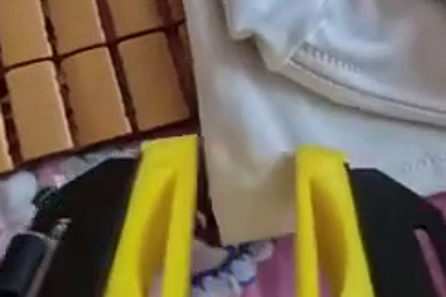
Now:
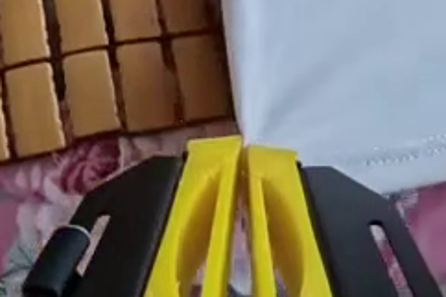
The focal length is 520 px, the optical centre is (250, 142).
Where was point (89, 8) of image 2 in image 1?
out of view
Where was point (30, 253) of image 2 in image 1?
out of view
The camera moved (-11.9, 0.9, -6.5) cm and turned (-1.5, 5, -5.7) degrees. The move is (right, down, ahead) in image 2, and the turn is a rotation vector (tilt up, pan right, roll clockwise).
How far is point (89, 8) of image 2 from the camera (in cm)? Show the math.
Same point in image 1: out of view, so can't triangulate
Estimated depth ≈ 27.3 cm
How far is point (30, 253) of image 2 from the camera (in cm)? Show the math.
Same point in image 1: out of view, so can't triangulate
Estimated depth ≈ 25.3 cm
